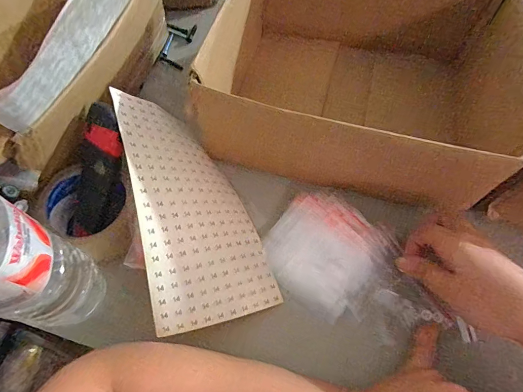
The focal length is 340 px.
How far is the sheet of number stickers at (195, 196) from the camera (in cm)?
33.9
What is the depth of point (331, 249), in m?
0.346
